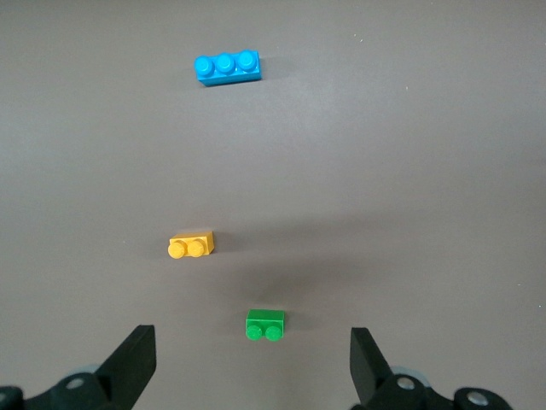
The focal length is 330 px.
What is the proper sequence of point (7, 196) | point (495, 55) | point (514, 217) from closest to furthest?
point (495, 55), point (514, 217), point (7, 196)

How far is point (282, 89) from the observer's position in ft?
1.725

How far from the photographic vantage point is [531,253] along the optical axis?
547 mm

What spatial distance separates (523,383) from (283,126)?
61.8 cm

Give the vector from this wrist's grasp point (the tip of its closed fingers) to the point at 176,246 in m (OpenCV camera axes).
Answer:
(-0.146, -0.003, 0.356)

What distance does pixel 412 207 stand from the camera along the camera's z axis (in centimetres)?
54.6

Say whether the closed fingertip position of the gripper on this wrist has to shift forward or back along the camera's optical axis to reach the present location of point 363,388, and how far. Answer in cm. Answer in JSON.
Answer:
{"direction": "back", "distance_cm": 3.7}

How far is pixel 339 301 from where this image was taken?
0.578m

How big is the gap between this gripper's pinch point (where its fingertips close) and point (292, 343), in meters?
0.470

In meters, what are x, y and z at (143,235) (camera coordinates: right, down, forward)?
(-0.230, 0.046, 0.576)

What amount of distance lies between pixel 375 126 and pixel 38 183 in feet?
1.903

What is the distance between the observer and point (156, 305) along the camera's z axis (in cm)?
59.6

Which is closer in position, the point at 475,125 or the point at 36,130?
the point at 475,125

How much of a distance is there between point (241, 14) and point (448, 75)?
0.335 meters

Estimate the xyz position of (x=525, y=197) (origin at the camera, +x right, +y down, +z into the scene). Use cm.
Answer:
(40.7, -1.8, 53.3)

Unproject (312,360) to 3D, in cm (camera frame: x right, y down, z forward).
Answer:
(6.7, 27.5, 59.9)

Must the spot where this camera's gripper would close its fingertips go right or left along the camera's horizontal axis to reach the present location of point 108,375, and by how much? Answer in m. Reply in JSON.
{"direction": "left", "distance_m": 0.049}

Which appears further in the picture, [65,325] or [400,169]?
[65,325]

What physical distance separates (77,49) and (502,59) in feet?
2.200

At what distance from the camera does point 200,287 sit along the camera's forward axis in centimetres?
58.6

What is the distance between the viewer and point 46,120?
55.1cm

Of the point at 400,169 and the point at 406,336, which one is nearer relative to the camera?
the point at 400,169

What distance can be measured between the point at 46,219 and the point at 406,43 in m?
0.671

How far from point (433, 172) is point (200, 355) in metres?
0.522

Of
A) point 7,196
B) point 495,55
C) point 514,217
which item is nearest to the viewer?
point 495,55

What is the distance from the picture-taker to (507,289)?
55.9cm

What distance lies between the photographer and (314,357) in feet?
1.962
